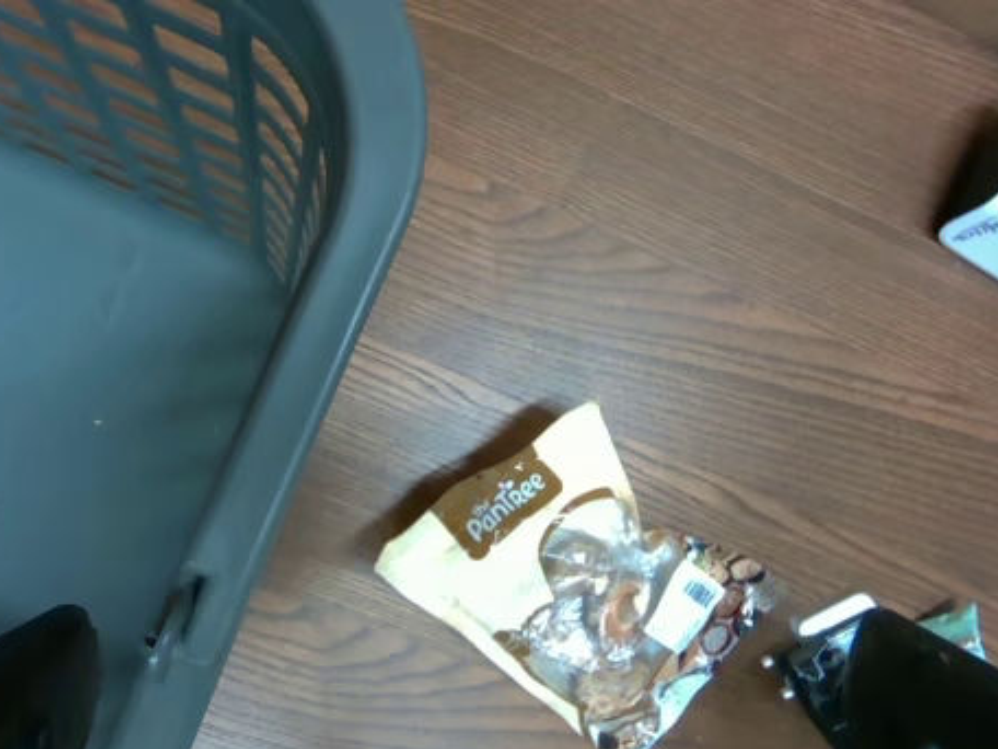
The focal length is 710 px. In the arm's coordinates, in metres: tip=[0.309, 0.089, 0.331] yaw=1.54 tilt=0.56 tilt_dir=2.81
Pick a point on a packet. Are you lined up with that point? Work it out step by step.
Packet: pixel (607, 605)
Where the gripper would land: (357, 494)
Error right in the image: about 0.146 m
Error up in the image: about -0.063 m
Image right, in the arm's axes = (cos(yaw), sin(yaw)) = (cos(1.54), sin(1.54)) = (0.031, 1.000)
Image up, in the arm's axes = (-sin(yaw), cos(yaw)) = (-1.000, 0.031)
Move = error right * image right + error up * image up = 0.146 * (0.031, 1.000) + (-0.063) * (-1.000, 0.031) = (0.068, 0.144) m
New position = tip + move = (0.309, 0.089) + (0.068, 0.144) = (0.377, 0.233) m
Distance to move = sqrt(0.068^2 + 0.144^2) = 0.159 m
Lined up (within 0.02 m)? 0.159 >= 0.02, so no
